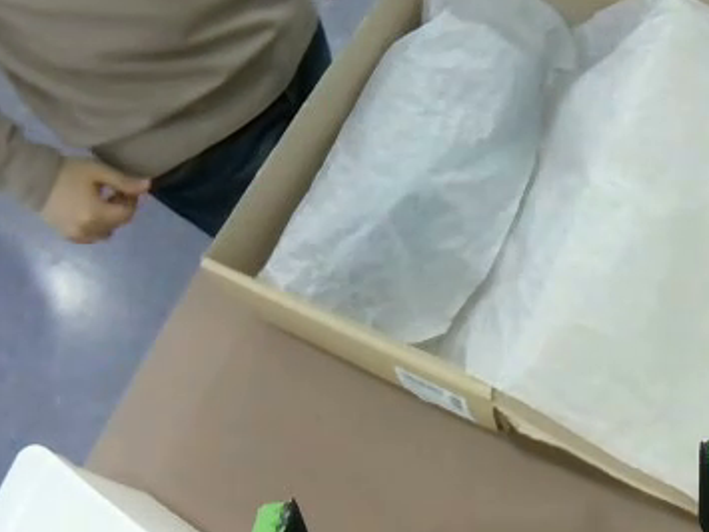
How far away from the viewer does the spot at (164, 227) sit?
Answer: 172.9 centimetres
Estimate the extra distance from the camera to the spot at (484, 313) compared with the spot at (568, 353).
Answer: 7.6 centimetres
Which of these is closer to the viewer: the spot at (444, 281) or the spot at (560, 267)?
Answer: the spot at (560, 267)
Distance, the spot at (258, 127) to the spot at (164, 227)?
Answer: 103.4 centimetres
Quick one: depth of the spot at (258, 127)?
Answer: 76.1 centimetres
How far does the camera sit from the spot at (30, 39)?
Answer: 54.6 centimetres
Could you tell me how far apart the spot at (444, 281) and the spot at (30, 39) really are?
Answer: 39.3 centimetres
